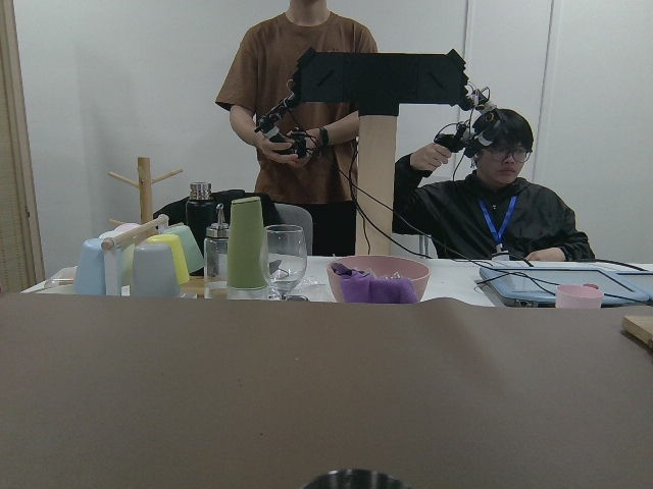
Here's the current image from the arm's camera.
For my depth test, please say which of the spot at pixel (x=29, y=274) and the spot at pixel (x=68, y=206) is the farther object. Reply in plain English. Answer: In this photo, of the spot at pixel (x=29, y=274) and the spot at pixel (x=68, y=206), the more distant one is the spot at pixel (x=68, y=206).
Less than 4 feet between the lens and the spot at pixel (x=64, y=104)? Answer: no
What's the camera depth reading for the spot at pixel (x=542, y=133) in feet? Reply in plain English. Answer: The range from the camera to the spot at pixel (x=542, y=133) is 8.2 feet.
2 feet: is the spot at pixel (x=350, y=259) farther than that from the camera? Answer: yes
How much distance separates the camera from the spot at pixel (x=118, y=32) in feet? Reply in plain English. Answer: From the viewpoint of this photo, the spot at pixel (x=118, y=32) is 7.8 feet away.
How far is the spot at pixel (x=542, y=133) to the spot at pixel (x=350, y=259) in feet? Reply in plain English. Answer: A string stretched from the spot at pixel (x=542, y=133) to the spot at pixel (x=350, y=259) would measure 6.5 feet.
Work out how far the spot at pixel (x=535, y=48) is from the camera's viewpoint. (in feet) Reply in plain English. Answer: The camera depth at the spot at pixel (x=535, y=48) is 8.0 feet.
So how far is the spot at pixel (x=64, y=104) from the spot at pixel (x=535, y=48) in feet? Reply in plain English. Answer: The distance separating the spot at pixel (x=64, y=104) and the spot at pixel (x=535, y=48) is roughly 8.0 feet.
